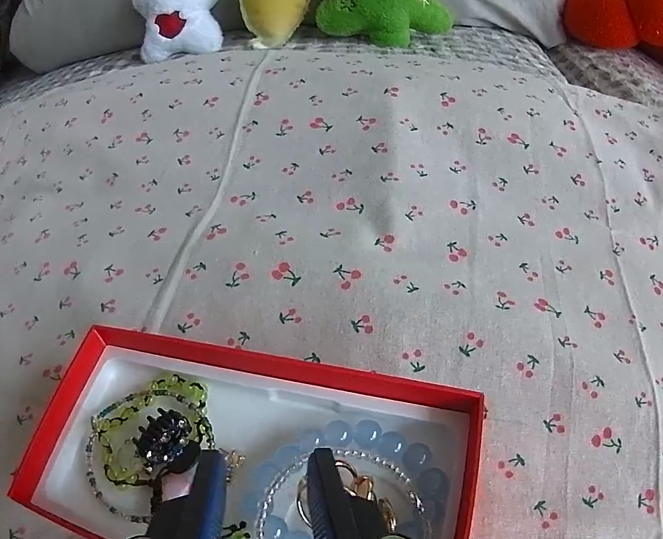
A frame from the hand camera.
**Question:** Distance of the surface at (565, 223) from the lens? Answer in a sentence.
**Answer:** The camera is separated from the surface at (565, 223) by 29.4 cm.

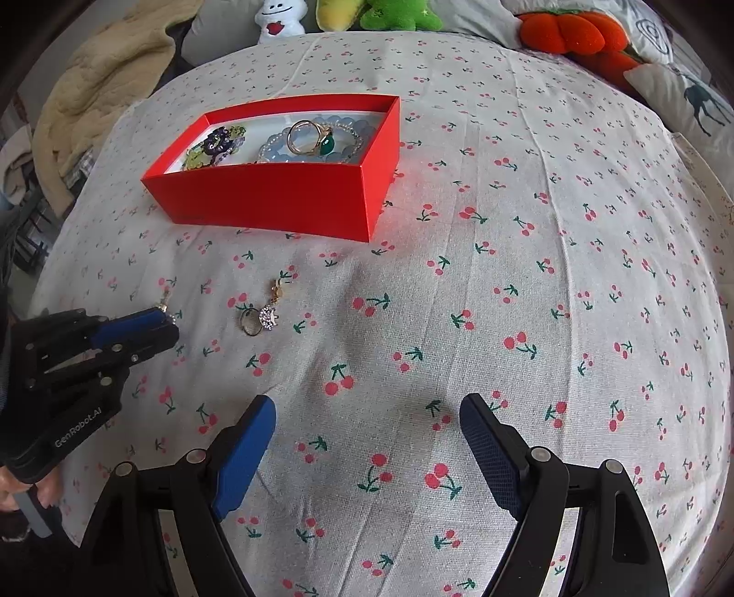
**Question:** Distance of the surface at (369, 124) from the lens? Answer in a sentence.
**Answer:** The camera is separated from the surface at (369, 124) by 15.1 cm.

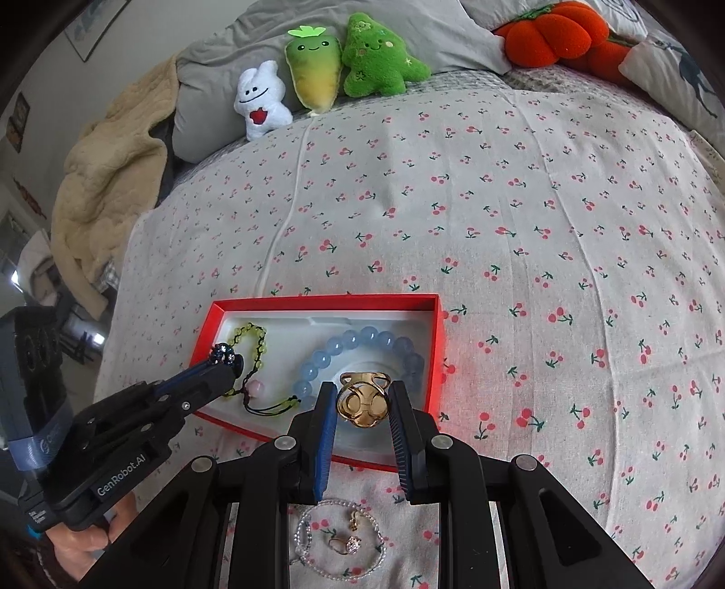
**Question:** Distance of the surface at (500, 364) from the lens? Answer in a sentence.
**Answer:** The camera is separated from the surface at (500, 364) by 16.4 cm.

